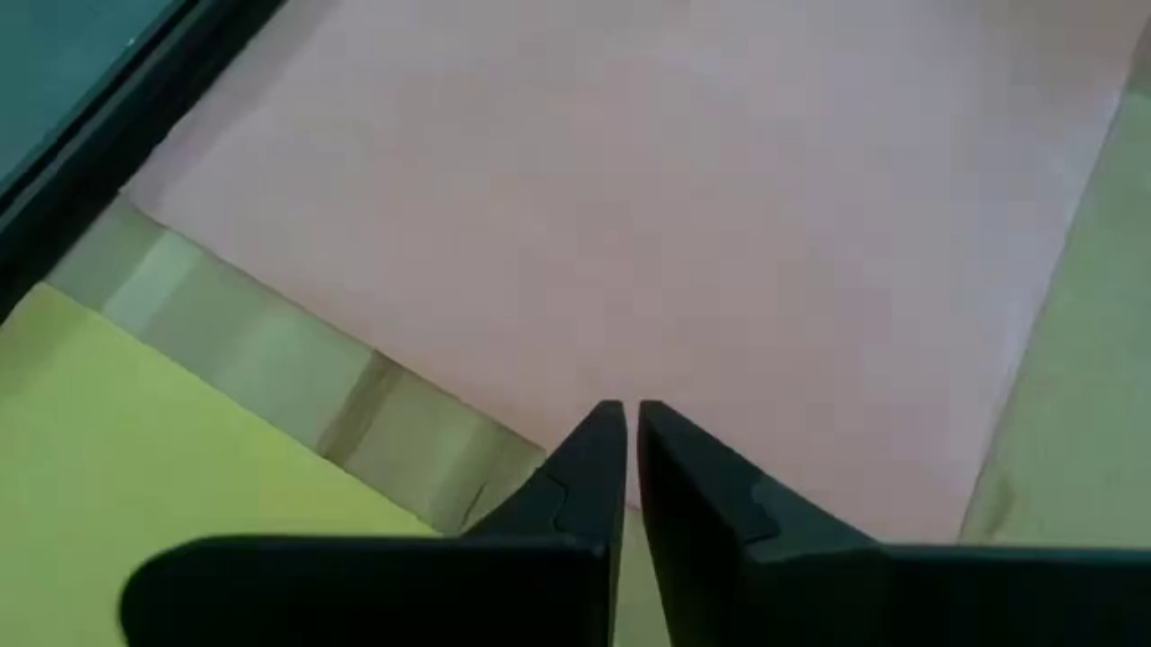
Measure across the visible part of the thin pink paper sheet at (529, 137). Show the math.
True size ≈ 31.3 cm
Edges: (241, 59), (1048, 278)
Size in the image = √((1048 − 241)² + (278 − 59)²) = 836 px
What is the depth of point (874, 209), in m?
0.183
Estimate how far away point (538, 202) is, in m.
0.204
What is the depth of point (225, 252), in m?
0.217
